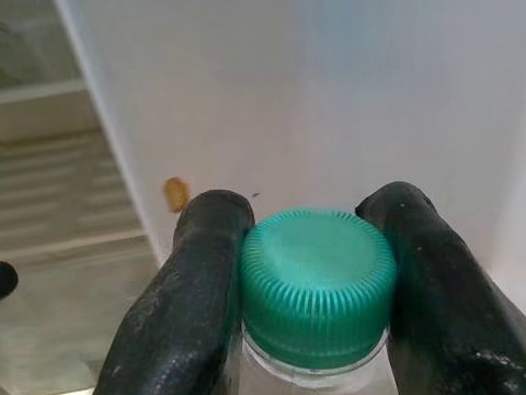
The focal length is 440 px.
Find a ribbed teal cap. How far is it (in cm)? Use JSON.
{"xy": [317, 267], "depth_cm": 7.4}
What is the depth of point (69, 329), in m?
0.512
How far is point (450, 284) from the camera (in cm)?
6.4
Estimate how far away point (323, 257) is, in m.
0.077
